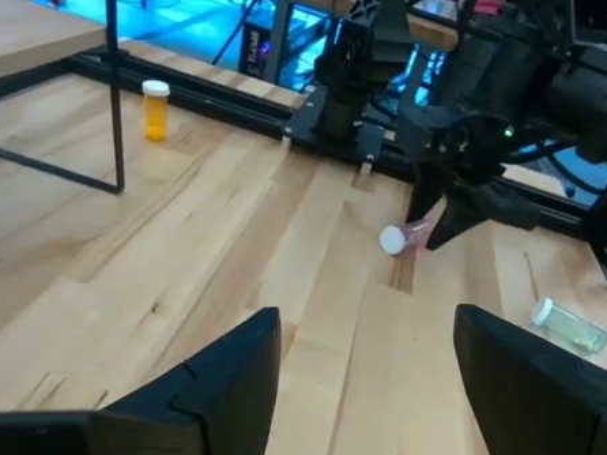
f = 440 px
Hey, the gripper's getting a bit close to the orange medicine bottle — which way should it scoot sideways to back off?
right

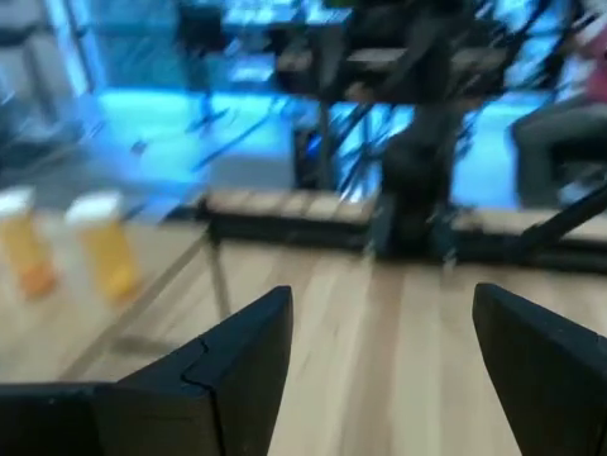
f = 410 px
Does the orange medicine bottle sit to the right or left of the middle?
left

